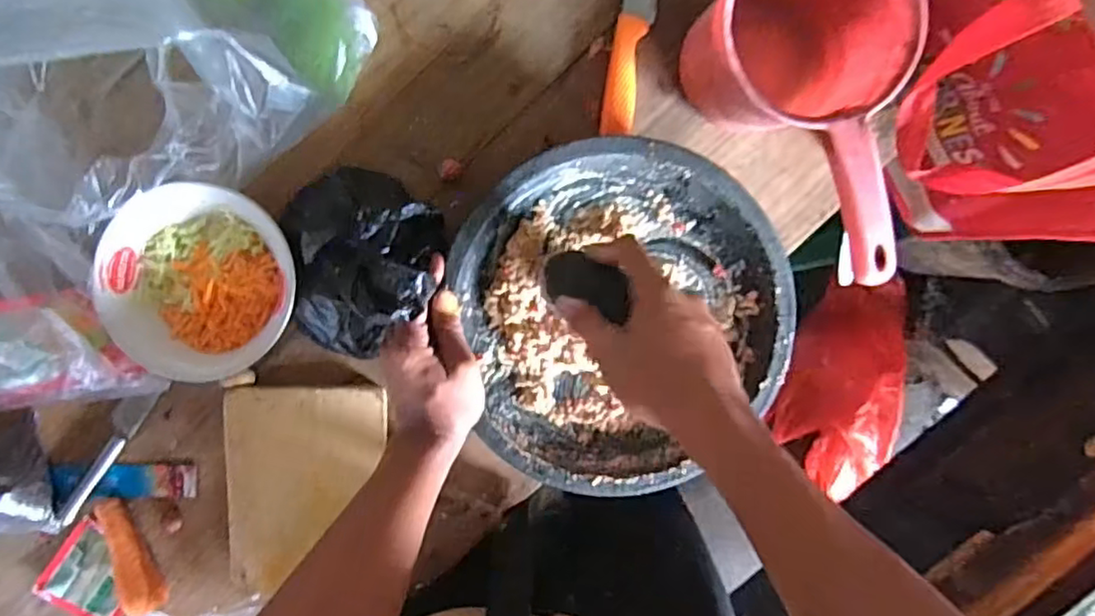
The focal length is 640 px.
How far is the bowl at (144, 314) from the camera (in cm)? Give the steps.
Edge pixels: (91, 283), (296, 283)
Physical size: about 16.6 cm
Apparent size = 296 - 91 = 205 px
Depth = focal length * physical size / apparent size = 640 * 16.6 / 205 = 51.8 cm
